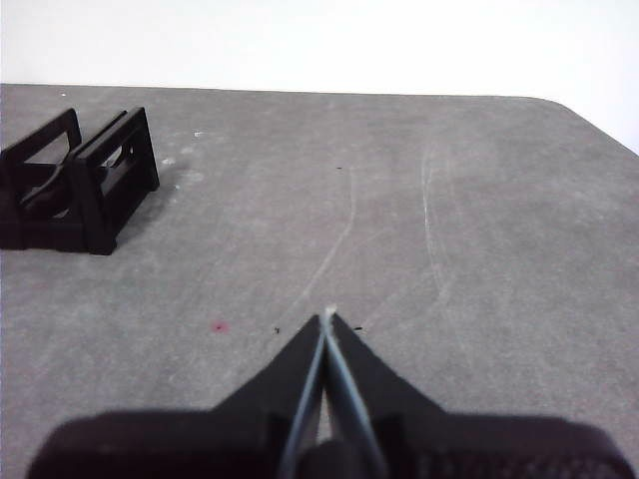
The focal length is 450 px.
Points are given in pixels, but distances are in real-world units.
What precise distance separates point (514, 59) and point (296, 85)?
332mm

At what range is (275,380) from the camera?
0.09 metres

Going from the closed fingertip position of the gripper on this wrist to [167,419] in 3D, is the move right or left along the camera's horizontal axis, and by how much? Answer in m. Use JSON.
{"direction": "left", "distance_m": 0.020}

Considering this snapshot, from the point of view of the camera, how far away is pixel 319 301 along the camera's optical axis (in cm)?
31.0

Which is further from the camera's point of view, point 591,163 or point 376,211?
point 591,163

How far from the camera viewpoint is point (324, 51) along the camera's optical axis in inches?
26.38

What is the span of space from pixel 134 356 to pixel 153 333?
0.02 metres

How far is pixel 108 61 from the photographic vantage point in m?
0.68

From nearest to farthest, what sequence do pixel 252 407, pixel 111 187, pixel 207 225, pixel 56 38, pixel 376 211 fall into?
1. pixel 252 407
2. pixel 111 187
3. pixel 207 225
4. pixel 376 211
5. pixel 56 38

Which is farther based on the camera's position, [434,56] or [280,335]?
[434,56]

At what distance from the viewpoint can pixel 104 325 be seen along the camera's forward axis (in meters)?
0.28

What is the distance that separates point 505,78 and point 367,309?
54.6 centimetres

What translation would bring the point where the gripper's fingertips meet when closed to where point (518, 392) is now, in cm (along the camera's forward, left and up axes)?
(12.0, -10.7, -6.1)

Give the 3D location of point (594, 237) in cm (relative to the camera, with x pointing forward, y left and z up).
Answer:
(38.9, -22.9, 0.1)

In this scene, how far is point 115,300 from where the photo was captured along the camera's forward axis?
0.30 m

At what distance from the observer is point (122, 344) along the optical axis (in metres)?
0.27

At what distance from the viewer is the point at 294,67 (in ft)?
2.24

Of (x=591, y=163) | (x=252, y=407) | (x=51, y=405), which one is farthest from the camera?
(x=591, y=163)

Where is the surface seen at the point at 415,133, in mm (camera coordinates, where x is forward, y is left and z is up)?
(583, -114, 136)

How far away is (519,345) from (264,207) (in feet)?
0.79

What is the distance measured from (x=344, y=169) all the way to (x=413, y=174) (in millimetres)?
74

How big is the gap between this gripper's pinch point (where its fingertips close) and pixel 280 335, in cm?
15.6

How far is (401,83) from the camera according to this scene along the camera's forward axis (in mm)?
698

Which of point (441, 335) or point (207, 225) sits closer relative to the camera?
point (441, 335)

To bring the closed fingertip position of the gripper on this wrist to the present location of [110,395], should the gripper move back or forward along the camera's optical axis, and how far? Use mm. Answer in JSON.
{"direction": "forward", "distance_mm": 109}

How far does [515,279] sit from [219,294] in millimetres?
217

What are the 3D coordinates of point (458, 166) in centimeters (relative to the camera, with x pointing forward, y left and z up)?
(50.0, -14.6, 8.0)
